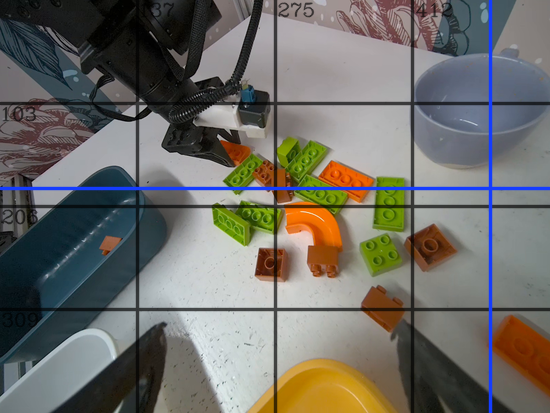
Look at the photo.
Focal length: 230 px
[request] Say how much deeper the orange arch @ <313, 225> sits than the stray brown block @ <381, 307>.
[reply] 7.8 centimeters
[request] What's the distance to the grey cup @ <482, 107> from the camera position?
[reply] 26.9 centimeters
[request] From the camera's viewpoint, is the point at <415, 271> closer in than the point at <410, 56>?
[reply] yes
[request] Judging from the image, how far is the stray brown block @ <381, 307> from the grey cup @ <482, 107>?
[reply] 25.8 centimeters
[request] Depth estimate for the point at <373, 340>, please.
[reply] 22.1 centimeters
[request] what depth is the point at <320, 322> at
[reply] 24.2 centimeters
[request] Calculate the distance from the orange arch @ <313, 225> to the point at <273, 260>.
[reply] 6.2 centimeters
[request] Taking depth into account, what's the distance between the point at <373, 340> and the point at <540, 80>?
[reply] 28.8 centimeters
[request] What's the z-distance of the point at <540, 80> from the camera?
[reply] 21.5 centimeters
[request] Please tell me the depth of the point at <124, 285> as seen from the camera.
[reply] 32.6 centimeters
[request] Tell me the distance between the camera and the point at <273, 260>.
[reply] 27.3 centimeters
